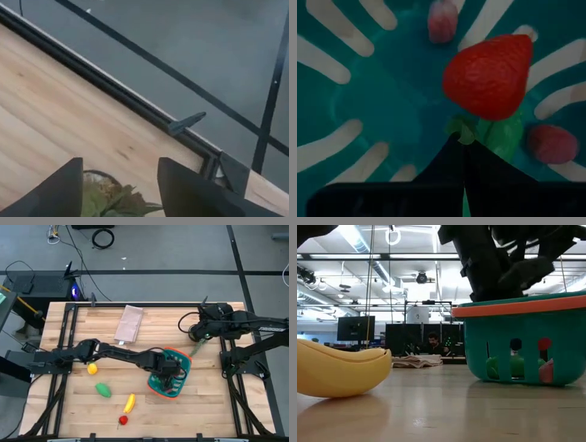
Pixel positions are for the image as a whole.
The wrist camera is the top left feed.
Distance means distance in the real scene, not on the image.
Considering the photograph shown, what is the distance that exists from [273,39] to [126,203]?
2.637 metres

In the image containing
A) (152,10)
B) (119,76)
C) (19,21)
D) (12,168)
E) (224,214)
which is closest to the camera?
(224,214)

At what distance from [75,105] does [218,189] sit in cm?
36.8

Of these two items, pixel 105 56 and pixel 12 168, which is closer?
pixel 12 168

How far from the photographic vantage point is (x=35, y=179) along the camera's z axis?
335 mm

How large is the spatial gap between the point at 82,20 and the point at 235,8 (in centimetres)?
151.3

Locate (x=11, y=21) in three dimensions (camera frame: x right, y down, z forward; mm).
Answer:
(-235, -155, 424)

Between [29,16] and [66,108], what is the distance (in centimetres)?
138.8

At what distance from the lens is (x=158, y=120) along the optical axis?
45.4 cm

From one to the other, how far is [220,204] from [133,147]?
1.195 feet

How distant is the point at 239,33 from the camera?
236.0cm

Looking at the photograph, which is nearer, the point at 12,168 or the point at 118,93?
the point at 12,168

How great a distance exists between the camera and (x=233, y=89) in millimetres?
1985

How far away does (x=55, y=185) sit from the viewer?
2.85 inches

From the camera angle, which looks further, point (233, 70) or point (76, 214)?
point (233, 70)

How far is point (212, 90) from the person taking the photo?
1889 millimetres

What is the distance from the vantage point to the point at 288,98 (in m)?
2.207

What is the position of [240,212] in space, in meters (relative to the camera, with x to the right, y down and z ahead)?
(0.023, 0.025, 0.065)

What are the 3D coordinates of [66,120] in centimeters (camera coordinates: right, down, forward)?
(-12.7, 1.8, 39.8)

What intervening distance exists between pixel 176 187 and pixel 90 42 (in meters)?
1.646

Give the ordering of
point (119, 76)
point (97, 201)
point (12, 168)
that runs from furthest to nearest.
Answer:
1. point (119, 76)
2. point (12, 168)
3. point (97, 201)

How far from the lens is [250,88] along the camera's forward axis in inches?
81.51

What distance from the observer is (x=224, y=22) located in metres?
2.346
